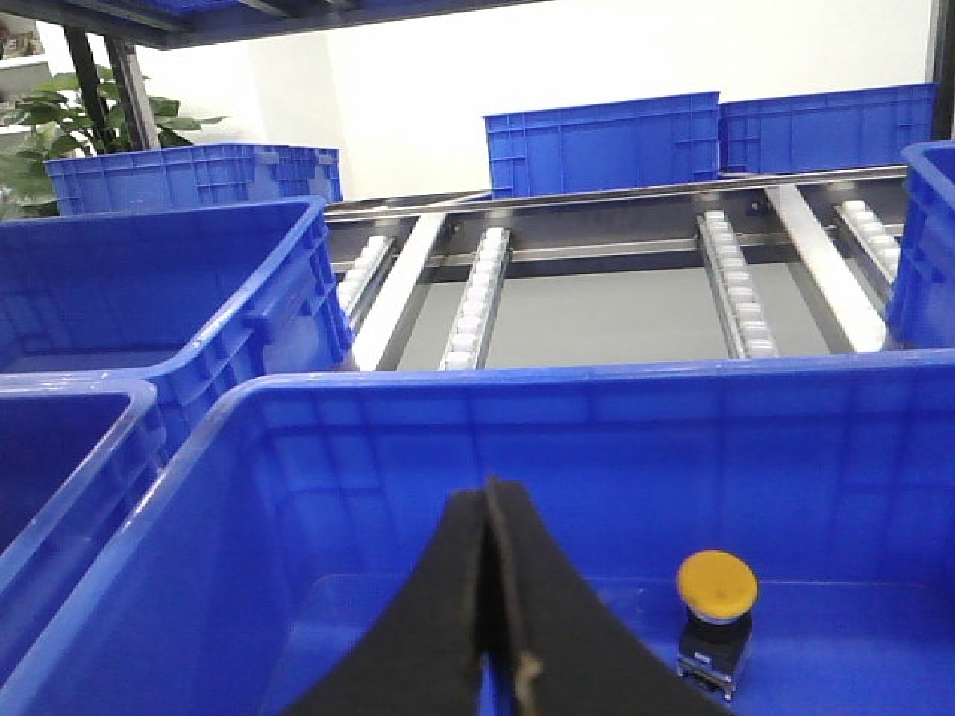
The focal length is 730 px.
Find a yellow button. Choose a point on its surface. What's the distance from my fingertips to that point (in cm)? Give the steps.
Where the fingertips would meet: at (491, 542), depth: about 11.7 cm
Yellow button: at (714, 581), depth: about 37.8 cm
Forward = object depth - fingertip depth = 37.8 - 11.7 = 26.1 cm
Right of the fingertips: about 12.0 cm
Down from the fingertips: about 9.1 cm
Distance = sqrt(forward^2 + right^2 + down^2) = sqrt(26.1^2 + 12.0^2 + 9.1^2) = 30.1 cm
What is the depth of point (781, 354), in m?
0.714
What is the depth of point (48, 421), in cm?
47.2
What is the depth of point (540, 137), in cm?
141.3
